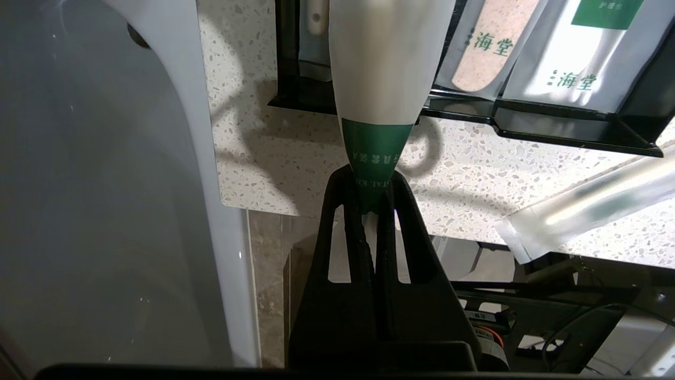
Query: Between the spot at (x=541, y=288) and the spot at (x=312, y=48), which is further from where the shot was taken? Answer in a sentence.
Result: When the spot at (x=312, y=48) and the spot at (x=541, y=288) are compared by camera distance, the farther is the spot at (x=541, y=288).
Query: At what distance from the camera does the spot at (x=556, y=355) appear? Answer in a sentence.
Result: The spot at (x=556, y=355) appears at a camera distance of 44.2 cm.
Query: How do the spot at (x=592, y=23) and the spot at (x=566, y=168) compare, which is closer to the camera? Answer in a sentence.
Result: In this photo, of the spot at (x=592, y=23) and the spot at (x=566, y=168), the one closer to the camera is the spot at (x=592, y=23).
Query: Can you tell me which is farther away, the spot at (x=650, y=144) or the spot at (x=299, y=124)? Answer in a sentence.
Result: For the spot at (x=650, y=144) versus the spot at (x=299, y=124), the deeper object is the spot at (x=299, y=124).
